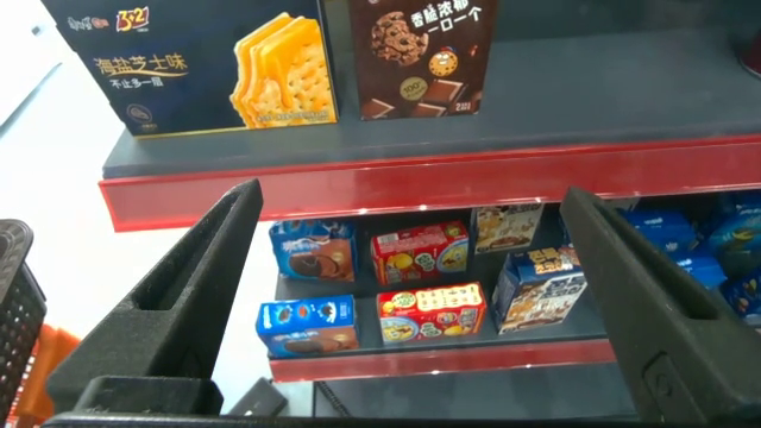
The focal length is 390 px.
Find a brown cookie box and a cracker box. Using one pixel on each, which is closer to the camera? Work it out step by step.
Brown cookie box: at (421, 37), depth ≈ 23.1 cm
Cracker box: at (429, 313), depth ≈ 50.7 cm
Compare the depths: 23.1 < 50.7
Closer to the camera: brown cookie box
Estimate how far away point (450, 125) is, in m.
0.271
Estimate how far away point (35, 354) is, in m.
0.319
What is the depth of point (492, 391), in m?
0.861
